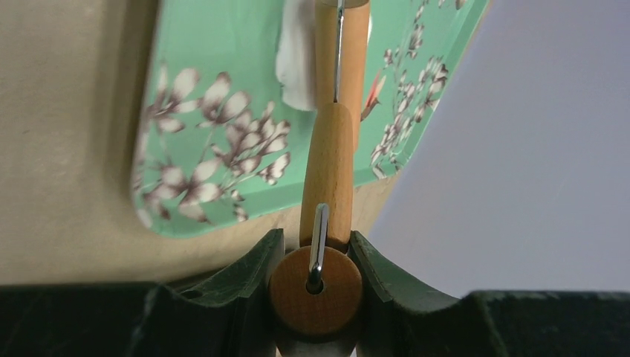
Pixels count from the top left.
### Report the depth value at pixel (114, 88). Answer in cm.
Roughly 13.2 centimetres.

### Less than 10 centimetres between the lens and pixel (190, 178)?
Nope.

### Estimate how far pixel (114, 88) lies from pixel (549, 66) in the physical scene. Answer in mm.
Roughly 620 millimetres.

